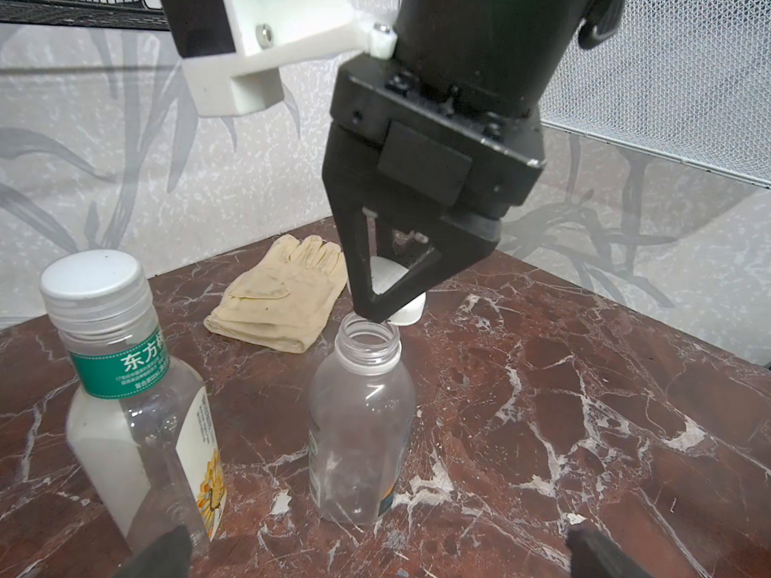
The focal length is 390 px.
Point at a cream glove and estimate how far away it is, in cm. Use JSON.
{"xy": [276, 304], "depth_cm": 50.6}
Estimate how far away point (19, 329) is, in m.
0.43
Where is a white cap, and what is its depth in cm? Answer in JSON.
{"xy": [95, 292], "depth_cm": 16.6}
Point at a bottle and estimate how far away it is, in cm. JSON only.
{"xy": [142, 439], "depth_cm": 20.4}
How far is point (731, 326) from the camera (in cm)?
59.8
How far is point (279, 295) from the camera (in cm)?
52.0
